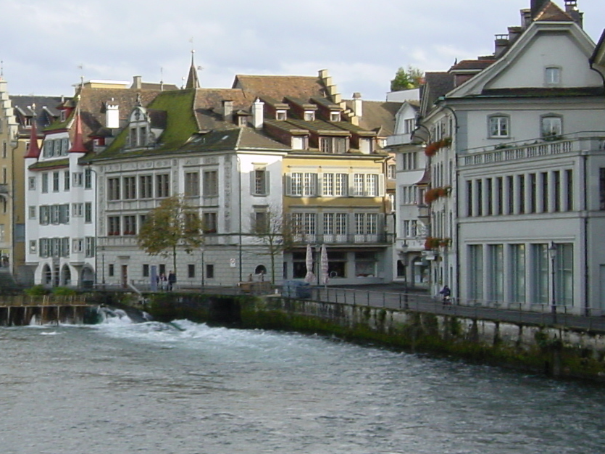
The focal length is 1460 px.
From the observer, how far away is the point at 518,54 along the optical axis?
6674 cm

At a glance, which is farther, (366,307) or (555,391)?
(366,307)

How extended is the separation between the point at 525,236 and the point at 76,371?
67.4ft

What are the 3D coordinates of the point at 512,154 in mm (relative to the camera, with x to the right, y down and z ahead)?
(8894, -3075, 63826)

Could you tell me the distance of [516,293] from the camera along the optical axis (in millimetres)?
64376

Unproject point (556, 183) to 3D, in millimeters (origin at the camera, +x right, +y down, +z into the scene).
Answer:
(10187, -1767, 60575)

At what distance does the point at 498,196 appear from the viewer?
215 ft

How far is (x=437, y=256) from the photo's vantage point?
76480 mm

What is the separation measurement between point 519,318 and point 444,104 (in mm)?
14973

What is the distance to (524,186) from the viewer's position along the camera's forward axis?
63.2m

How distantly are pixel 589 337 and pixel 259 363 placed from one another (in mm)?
14017

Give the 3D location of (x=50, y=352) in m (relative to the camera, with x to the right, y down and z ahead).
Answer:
(-10.94, 5.48, 62.84)

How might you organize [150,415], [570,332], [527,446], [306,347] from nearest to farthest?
[527,446] < [150,415] < [570,332] < [306,347]

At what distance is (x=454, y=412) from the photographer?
39684 mm

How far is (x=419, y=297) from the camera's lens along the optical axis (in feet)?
250

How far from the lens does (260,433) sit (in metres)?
36.3

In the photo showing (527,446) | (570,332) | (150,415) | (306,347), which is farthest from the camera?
(306,347)

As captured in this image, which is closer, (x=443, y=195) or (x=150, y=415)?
(x=150, y=415)

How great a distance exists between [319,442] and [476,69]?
149 ft

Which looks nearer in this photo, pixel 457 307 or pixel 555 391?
pixel 555 391

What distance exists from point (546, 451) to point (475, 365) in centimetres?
2037

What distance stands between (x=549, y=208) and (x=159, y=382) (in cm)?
1995

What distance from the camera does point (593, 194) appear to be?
58.5 m
